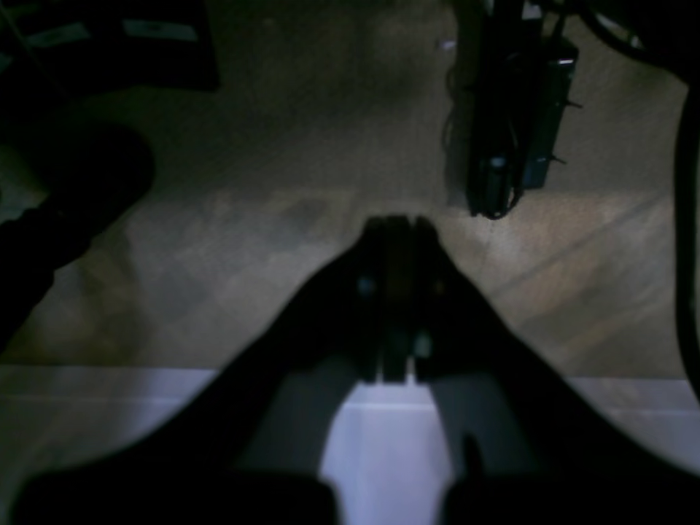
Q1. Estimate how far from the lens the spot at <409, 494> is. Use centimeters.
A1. 93.8 centimeters.

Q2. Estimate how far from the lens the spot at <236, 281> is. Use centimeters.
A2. 92.6 centimeters.

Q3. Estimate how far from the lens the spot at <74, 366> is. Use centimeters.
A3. 122.4 centimeters.

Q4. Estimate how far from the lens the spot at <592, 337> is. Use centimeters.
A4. 94.1 centimeters.

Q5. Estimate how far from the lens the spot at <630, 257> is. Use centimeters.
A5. 75.7 centimeters.

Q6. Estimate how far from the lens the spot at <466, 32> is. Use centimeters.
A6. 52.9 centimeters.

